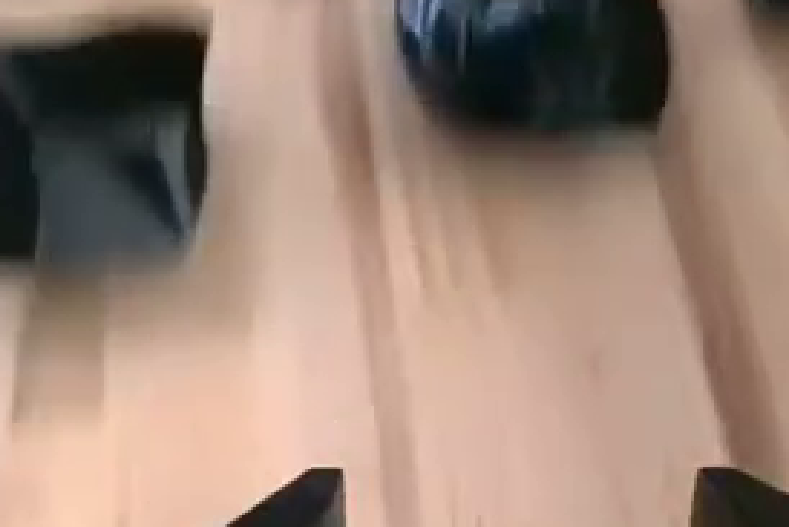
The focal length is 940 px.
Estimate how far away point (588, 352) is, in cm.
27.8
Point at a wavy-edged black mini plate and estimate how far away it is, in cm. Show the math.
Location: (531, 27)
Endpoints: (398, 25), (666, 25)
Apparent size = 666 - 398 = 268 px
Physical size ≈ 8.6 cm
Depth = focal length * physical size / apparent size = 940 * 8.6 / 268 = 30.2 cm
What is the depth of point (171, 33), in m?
0.30
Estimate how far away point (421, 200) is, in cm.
30.3
